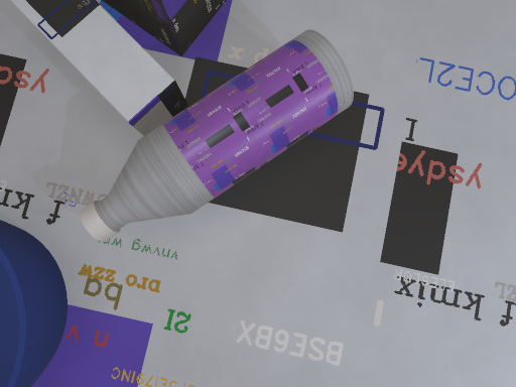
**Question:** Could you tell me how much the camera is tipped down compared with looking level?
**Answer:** About 84°.

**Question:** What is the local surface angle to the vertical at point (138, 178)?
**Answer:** About 63°.

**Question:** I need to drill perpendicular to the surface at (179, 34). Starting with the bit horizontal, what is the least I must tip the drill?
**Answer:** About 0°.

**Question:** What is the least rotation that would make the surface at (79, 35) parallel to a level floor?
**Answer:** About 0°.

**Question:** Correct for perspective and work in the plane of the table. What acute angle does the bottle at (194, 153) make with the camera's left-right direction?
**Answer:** About 35°.

